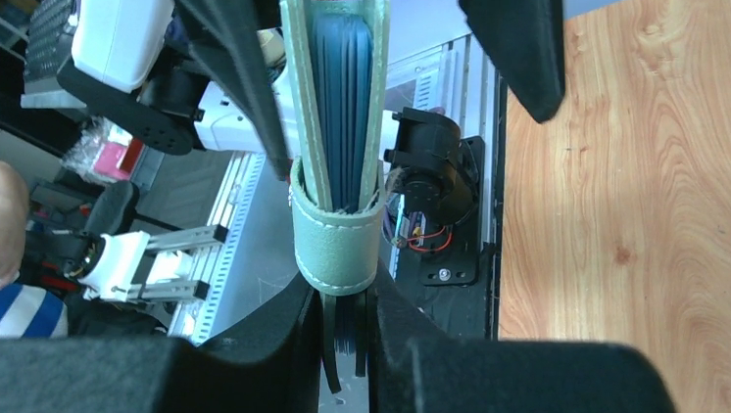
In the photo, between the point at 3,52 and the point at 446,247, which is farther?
the point at 3,52

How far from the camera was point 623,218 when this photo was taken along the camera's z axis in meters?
0.40

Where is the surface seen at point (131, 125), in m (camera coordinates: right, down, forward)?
(-0.220, -0.076, 0.396)

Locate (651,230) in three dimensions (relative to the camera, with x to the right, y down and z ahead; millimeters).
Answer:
(263, 22, 385)

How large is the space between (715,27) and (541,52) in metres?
0.46

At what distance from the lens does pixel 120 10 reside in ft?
0.97

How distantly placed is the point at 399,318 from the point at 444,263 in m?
0.41

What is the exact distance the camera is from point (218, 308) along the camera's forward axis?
0.70 m

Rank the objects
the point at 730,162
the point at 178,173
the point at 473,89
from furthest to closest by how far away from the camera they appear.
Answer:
the point at 178,173
the point at 473,89
the point at 730,162

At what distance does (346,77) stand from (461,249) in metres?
0.42

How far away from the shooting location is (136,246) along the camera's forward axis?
2.942 feet

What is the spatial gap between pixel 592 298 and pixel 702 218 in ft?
0.38

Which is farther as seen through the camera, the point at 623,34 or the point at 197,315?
the point at 197,315

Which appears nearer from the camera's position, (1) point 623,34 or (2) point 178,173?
(1) point 623,34

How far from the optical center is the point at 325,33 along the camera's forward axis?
0.08 meters

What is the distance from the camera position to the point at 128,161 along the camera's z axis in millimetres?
3216

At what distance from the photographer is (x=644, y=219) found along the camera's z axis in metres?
0.39

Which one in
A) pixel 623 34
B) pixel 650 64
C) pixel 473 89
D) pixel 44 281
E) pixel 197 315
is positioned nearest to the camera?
pixel 650 64

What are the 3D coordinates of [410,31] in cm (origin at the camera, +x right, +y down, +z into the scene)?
(7.1, -27.9, 67.2)

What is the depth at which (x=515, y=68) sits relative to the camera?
0.479ft

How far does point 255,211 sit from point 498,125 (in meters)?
0.45

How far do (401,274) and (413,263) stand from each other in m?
0.02

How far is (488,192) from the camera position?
1.660 feet
